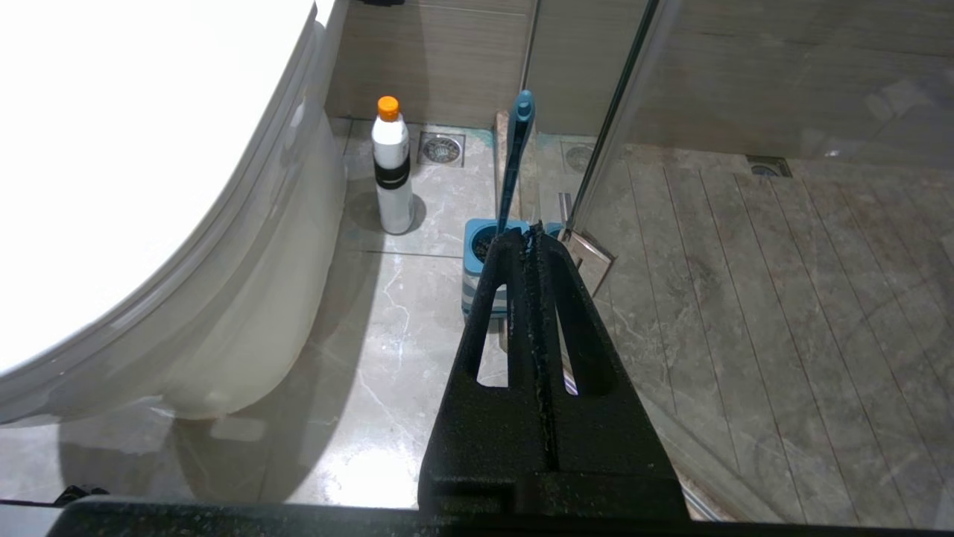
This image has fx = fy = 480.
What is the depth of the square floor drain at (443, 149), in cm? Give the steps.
Physical size ≈ 9.5 cm
Opposite edges: (419, 147), (463, 151)
Size in the image = √((463 − 419)² + (151 − 147)²) = 44 px
Depth = focal length × physical size ÷ size in the image = 480 × 9.5 ÷ 44 = 103.6 cm
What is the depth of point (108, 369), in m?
0.354
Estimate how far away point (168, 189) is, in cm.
37.4
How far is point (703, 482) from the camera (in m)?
0.682
